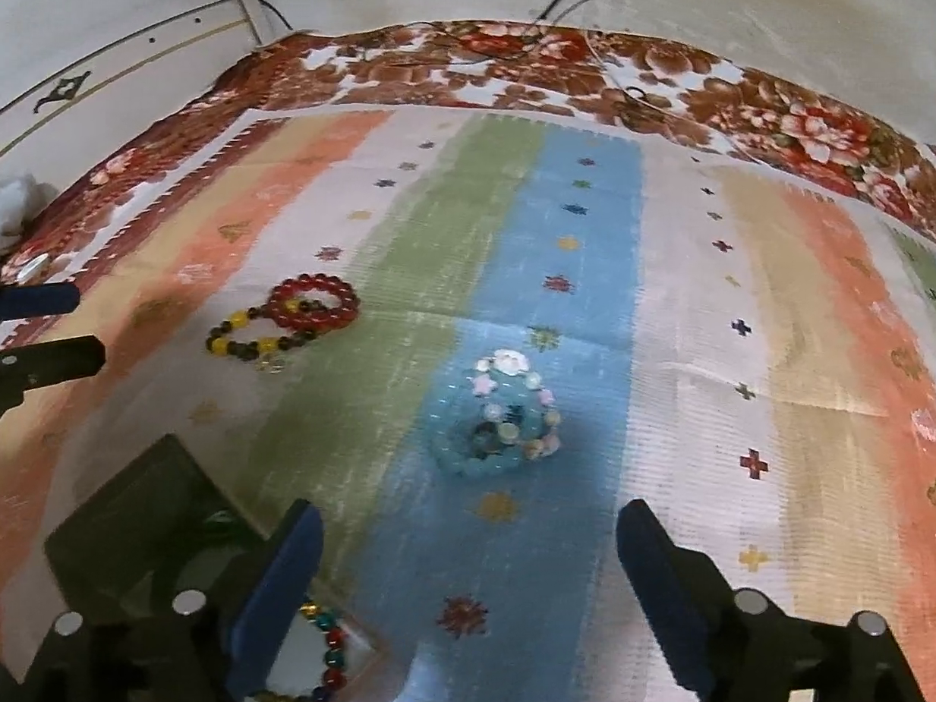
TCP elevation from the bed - 0.095 m
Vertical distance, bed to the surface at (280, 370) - 0.000 m
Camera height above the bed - 0.220 m
